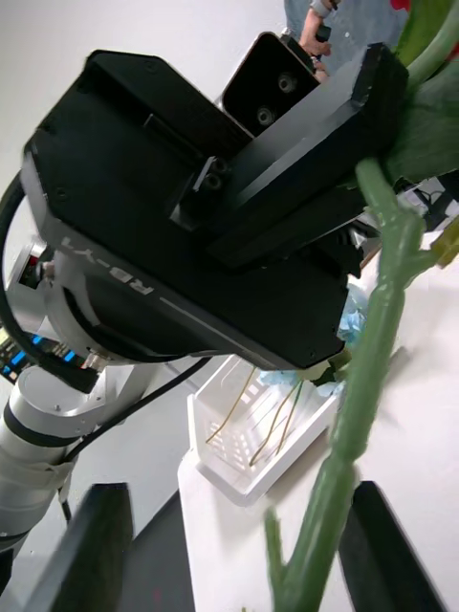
Q1. Estimate how far the spot at pixel (160, 146) lies from the spot at pixel (159, 299) in the physical scene. A rough figure will do. Tell me briefly.
A1. That's roughly 5 centimeters.

Q2. For my depth test, please say which of the spot at pixel (362, 544) and the spot at pixel (320, 437) is the farther object. Tell me briefly.
A2. The spot at pixel (320, 437), I'd say.

Q3. Who is nearer to the camera, the spot at pixel (76, 422) or the spot at pixel (430, 366)? Tell me briefly.
A3. The spot at pixel (76, 422) sits closer.

Q4. Depth of the spot at pixel (160, 146) from the viewer? A rough figure will do. Tell me briefly.
A4. I'd say 12 centimeters.

Q5. Please report the distance between the lens and the spot at pixel (226, 444). A rough figure will do. Tell me briefly.
A5. Maybe 68 centimeters.

Q6. distance from camera to the spot at pixel (159, 299)? A rough figure will do. Tell me briefly.
A6. I'd estimate 12 centimeters.

Q7. how far the spot at pixel (430, 366) from the spot at pixel (226, 444)
A rough figure will do. Tell me briefly.
A7. 37 centimeters

